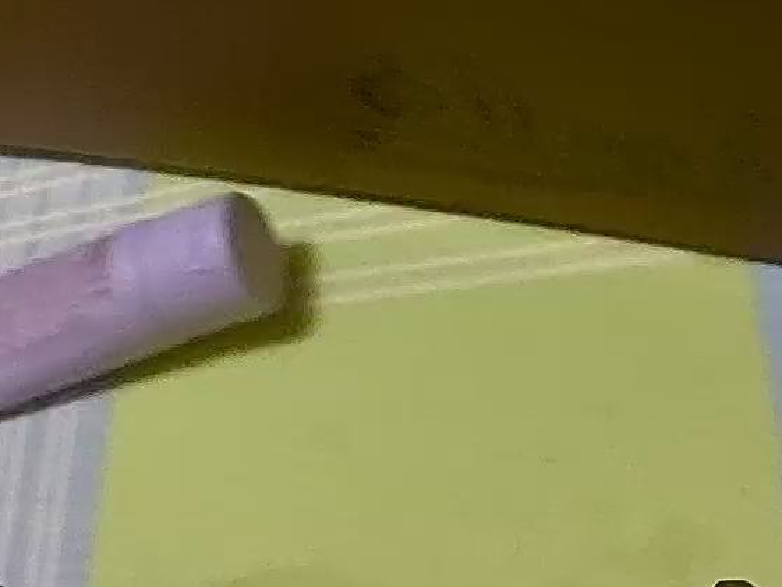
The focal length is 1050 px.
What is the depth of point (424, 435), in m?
0.22
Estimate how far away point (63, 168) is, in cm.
29.0
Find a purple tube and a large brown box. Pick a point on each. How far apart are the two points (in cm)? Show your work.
Purple tube: pixel (45, 326), depth ≈ 23.7 cm
Large brown box: pixel (710, 13), depth ≈ 15.0 cm
Difference in the image plane ≈ 13.5 cm
Depth difference = 23.7 - 15.0 = 8.7 cm
Distance = √(difference in the image plane² + depth difference²) = √(13.5² + 8.7²) = 16.1 cm
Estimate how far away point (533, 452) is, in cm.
20.7
